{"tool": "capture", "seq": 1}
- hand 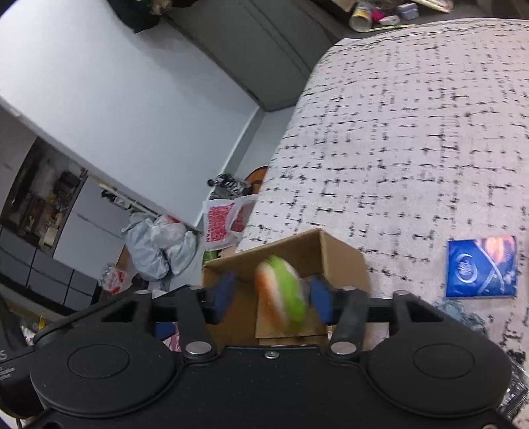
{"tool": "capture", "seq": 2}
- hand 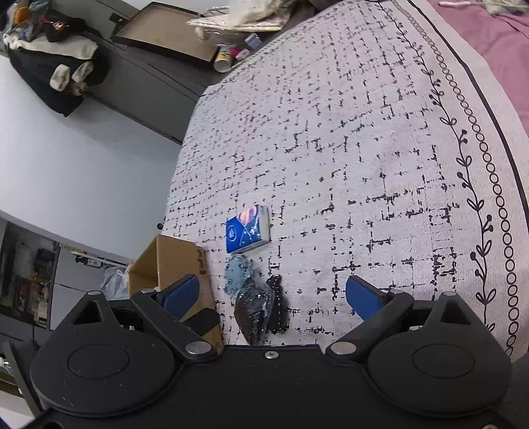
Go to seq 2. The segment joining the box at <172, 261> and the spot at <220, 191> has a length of 15.3cm.
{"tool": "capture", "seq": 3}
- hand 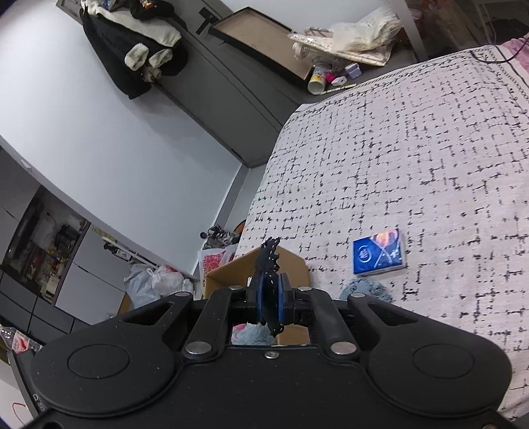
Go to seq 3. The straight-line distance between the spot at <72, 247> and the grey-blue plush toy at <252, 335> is 239.1cm.
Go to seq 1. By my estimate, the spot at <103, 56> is 81.0cm from the camera.
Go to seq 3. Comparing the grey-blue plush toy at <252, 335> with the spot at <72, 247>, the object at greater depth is the spot at <72, 247>.
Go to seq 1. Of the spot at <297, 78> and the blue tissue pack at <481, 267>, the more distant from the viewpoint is the spot at <297, 78>.
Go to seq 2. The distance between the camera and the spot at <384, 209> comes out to 21.9cm.
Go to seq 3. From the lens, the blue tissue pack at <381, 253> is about 29.2cm away.
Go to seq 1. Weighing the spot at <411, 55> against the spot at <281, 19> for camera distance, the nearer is the spot at <411, 55>.
